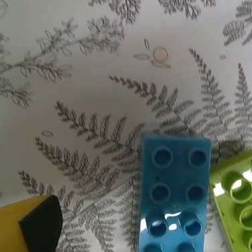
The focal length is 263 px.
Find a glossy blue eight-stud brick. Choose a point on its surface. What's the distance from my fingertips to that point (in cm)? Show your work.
Where the fingertips would meet: at (167, 206), depth ≈ 9.4 cm
Glossy blue eight-stud brick: at (174, 198), depth ≈ 12.1 cm
Forward = object depth − fingertip depth = 12.1 − 9.4 = 2.7 cm
Right of the fingertips ≈ 0.4 cm
Down from the fingertips ≈ 0.6 cm
Distance = √(forward² + right² + down²) = √(2.7² + 0.4² + 0.6²) = 2.8 cm
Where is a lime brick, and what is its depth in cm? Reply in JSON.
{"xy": [244, 215], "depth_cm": 14.0}
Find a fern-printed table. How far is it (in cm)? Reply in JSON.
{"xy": [80, 50], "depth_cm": 12.7}
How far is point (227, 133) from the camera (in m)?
0.143
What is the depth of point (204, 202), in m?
0.124
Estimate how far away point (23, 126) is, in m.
0.125
